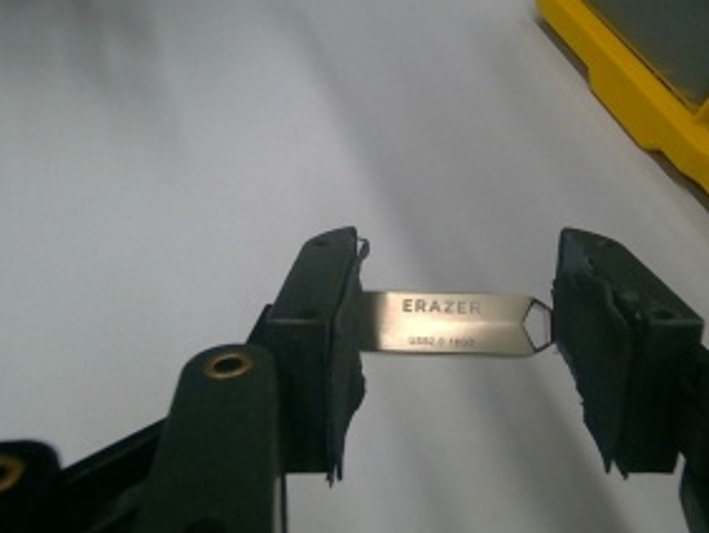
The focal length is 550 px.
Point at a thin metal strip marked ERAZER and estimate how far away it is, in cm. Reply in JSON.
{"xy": [451, 320], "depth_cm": 8.8}
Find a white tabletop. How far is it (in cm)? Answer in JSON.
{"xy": [131, 162], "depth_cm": 21.5}
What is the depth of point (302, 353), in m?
0.07
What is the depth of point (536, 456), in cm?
17.0
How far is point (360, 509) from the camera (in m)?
0.15
